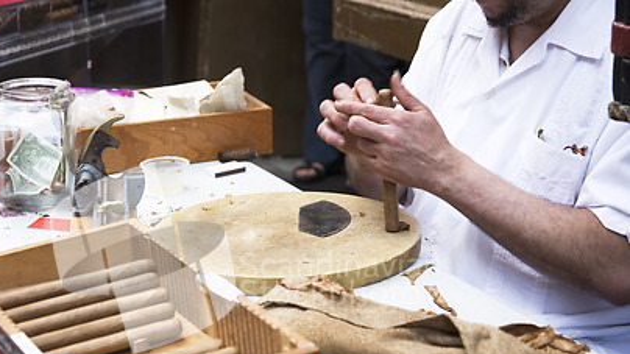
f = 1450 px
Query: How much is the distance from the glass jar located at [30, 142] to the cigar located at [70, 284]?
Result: About 0.34m.
